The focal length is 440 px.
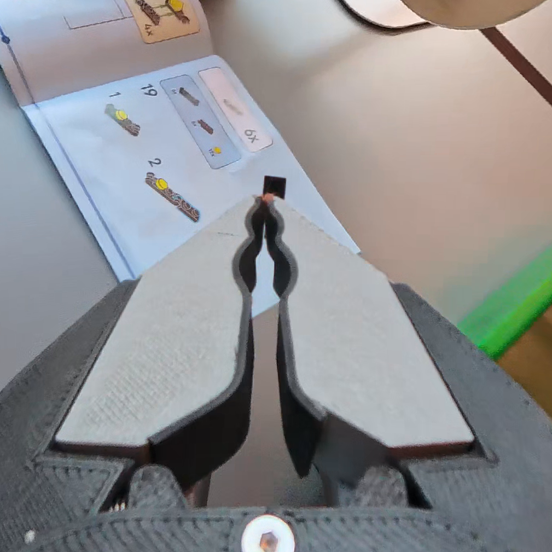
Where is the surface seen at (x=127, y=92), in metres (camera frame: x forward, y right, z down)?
(0.201, -0.071, -0.088)

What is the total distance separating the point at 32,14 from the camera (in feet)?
0.60

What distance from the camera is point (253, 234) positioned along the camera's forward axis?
11.4 centimetres

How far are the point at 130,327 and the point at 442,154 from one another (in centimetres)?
22.9

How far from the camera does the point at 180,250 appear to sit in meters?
0.10

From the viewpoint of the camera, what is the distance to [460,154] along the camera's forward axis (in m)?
0.26

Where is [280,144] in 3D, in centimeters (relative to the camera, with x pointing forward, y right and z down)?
(22.0, 0.2, -6.8)

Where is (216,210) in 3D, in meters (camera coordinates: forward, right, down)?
(0.198, -0.028, -0.031)

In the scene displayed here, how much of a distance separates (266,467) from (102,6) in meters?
0.22

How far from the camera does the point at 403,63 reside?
0.28 metres

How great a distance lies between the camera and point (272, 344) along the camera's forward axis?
0.604 ft

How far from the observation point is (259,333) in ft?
0.60

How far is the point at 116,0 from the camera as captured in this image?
0.20m

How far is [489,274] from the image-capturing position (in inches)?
9.18
